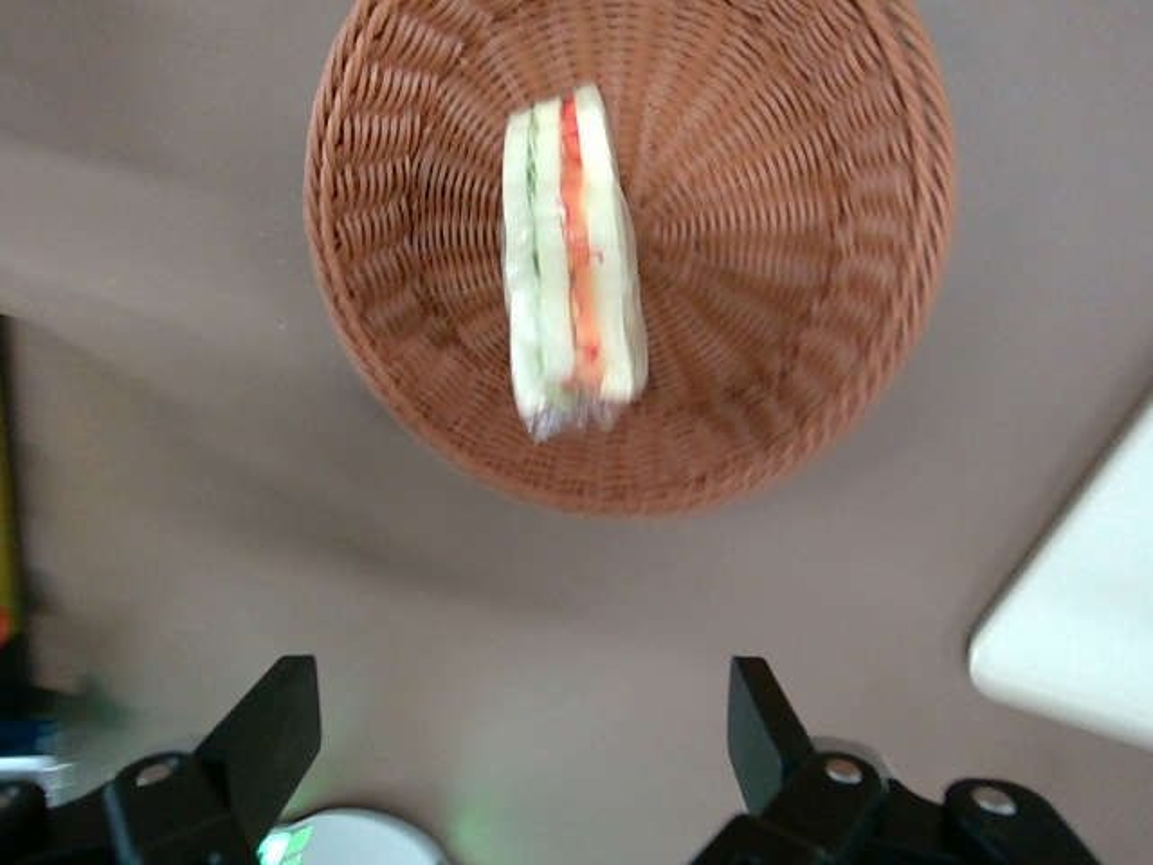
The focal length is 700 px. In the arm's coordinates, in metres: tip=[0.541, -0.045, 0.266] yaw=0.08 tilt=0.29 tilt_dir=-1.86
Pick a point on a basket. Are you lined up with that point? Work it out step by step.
Basket: at (793, 271)
Where the gripper would land: (604, 342)
Offset right in the image ≈ 0.098 m
Offset up in the image ≈ 0.044 m
Image right, in the arm's axes = (cos(yaw), sin(yaw)) = (cos(0.08), sin(0.08)) = (0.997, 0.080)
Image up, in the arm's axes = (-sin(yaw), cos(yaw)) = (-0.080, 0.997)
Move = offset right · image right + offset up · image up = 0.098 · (0.997, 0.080) + 0.044 · (-0.080, 0.997) = (0.094, 0.052) m
Goal = tip + move = (0.541, -0.045) + (0.094, 0.052) = (0.635, 0.007) m
Distance to move = √(0.094² + 0.052²) = 0.107 m
Lined up (within 0.02 m)? 0.107 ≥ 0.02, so no
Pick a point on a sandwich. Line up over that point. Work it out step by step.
Sandwich: at (573, 253)
Where the gripper would land: (604, 342)
Offset right in the image ≈ -0.007 m
Offset up in the image ≈ 0.066 m
Image right, in the arm's axes = (cos(yaw), sin(yaw)) = (cos(0.08), sin(0.08)) = (0.997, 0.080)
Image up, in the arm's axes = (-sin(yaw), cos(yaw)) = (-0.080, 0.997)
Move = offset right · image right + offset up · image up = -0.007 · (0.997, 0.080) + 0.066 · (-0.080, 0.997) = (-0.012, 0.065) m
Goal = tip + move = (0.541, -0.045) + (-0.012, 0.065) = (0.529, 0.020) m
Distance to move = √((-0.012)² + 0.065²) = 0.066 m
Lined up before the move (within 0.02 m)? 0.066 ≥ 0.02, so no
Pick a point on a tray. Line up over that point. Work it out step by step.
Tray: at (1081, 631)
Where the gripper would land: (604, 342)
Offset right in the image ≈ 0.311 m
Offset up in the image ≈ -0.188 m
Image right, in the arm's axes = (cos(yaw), sin(yaw)) = (cos(0.08), sin(0.08)) = (0.997, 0.080)
Image up, in the arm's axes = (-sin(yaw), cos(yaw)) = (-0.080, 0.997)
Move = offset right · image right + offset up · image up = 0.311 · (0.997, 0.080) + (-0.188) · (-0.080, 0.997) = (0.325, -0.163) m
Goal = tip + move = (0.541, -0.045) + (0.325, -0.163) = (0.866, -0.208) m
Distance to move = √(0.325² + (-0.163)²) = 0.364 m
Lined up before the move (within 0.02 m)? 0.364 ≥ 0.02, so no
